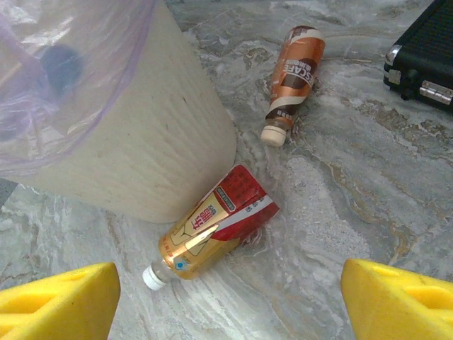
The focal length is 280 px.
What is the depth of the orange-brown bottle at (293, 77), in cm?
38.0
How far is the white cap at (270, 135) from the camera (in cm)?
39.0
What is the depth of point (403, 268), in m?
0.270
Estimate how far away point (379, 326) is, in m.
0.072
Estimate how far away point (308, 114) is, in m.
0.387
